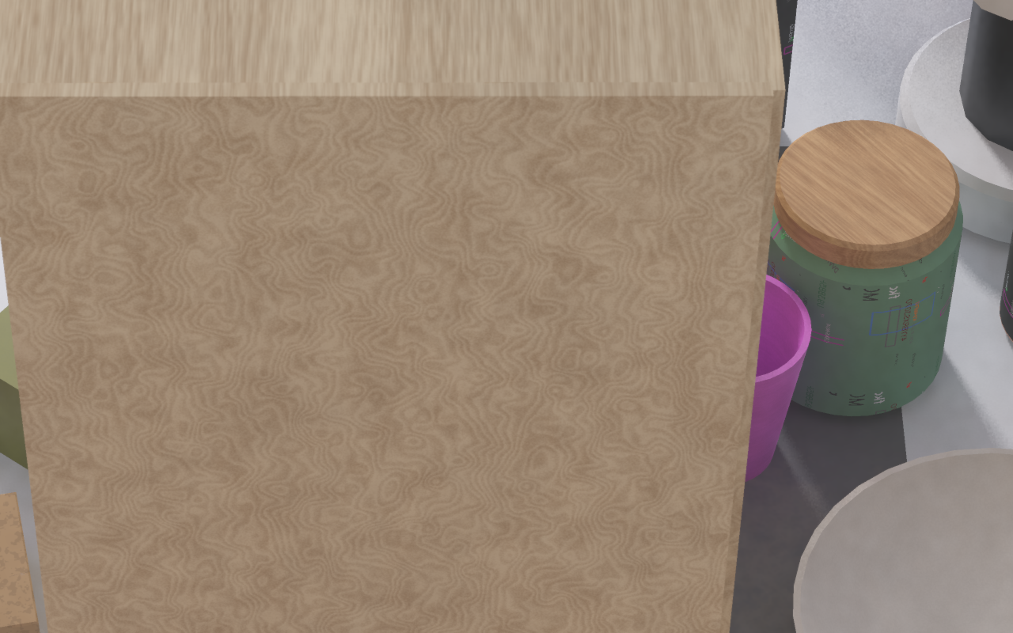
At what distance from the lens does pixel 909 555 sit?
156.9 cm

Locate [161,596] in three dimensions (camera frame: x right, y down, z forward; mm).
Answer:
(-110, 89, 1159)

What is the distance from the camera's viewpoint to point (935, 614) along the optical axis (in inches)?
61.51

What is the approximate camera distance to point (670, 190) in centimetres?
102.8

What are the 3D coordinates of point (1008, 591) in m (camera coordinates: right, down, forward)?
(0.217, 0.119, 1.571)

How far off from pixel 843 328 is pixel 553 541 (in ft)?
1.561

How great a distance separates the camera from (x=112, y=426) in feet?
3.601

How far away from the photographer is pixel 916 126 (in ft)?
5.656

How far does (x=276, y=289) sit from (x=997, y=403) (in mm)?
665

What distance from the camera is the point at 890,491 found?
61.50 inches

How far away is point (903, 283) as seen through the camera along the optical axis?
5.170 feet

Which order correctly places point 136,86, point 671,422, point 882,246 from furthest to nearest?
point 882,246
point 671,422
point 136,86

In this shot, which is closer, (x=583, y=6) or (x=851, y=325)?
(x=583, y=6)

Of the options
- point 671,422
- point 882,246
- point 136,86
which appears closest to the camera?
point 136,86

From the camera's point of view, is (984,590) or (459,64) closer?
(459,64)

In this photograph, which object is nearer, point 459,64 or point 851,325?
point 459,64

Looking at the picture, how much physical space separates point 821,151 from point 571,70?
0.605 metres

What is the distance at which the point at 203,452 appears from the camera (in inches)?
43.60

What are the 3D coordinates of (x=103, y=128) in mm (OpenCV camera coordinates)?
(-112, -52, 1006)

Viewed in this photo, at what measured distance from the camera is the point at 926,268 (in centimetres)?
157.9

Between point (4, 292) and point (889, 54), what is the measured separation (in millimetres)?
456

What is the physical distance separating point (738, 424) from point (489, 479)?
80 millimetres
